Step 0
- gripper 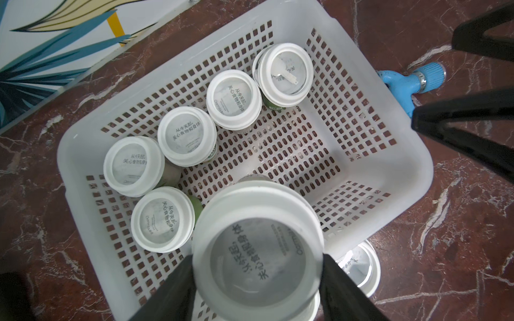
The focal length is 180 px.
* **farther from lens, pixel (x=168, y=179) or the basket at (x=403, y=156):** Pixel (x=168, y=179)
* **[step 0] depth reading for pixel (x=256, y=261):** 9.5 cm
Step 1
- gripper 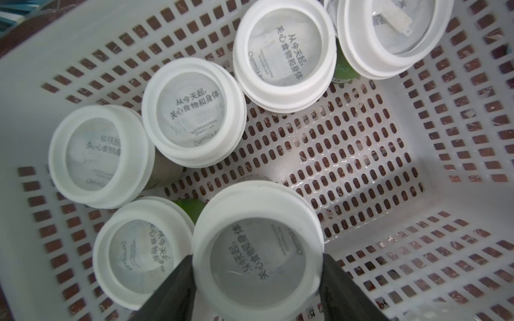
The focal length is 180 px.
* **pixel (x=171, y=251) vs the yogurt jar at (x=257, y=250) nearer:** The yogurt jar at (x=257, y=250)
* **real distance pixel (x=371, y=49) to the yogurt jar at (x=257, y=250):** 13.4 cm
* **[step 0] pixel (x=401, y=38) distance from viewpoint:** 31.5 cm
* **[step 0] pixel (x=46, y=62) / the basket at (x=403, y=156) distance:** 55.7 cm
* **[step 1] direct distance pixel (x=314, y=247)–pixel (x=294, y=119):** 13.7 cm
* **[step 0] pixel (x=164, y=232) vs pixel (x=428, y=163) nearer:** Pixel (x=428, y=163)
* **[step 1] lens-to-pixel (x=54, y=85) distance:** 12.3 cm
